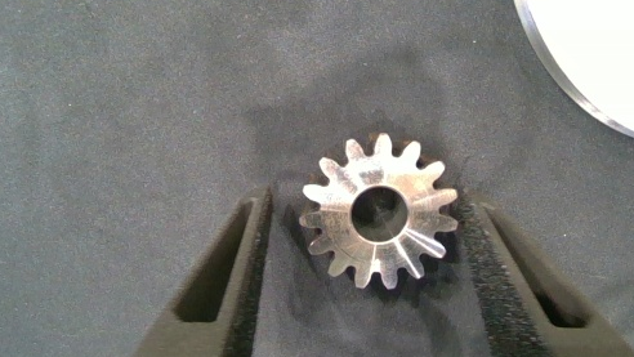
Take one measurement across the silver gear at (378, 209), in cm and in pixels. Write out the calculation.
True span: about 3.7 cm
Edges: (378, 137), (378, 272)
Span in the image = 272 - 137 = 135 px
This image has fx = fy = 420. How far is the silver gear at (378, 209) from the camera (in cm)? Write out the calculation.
Distance = focal length * true span / span in the image = 420 * 3.7 / 135 = 11.5 cm
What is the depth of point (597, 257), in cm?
14.1
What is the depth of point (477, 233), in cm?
10.7
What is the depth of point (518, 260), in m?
0.097
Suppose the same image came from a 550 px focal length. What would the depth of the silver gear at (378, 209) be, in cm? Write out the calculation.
Distance = focal length * true span / span in the image = 550 * 3.7 / 135 = 15.1 cm
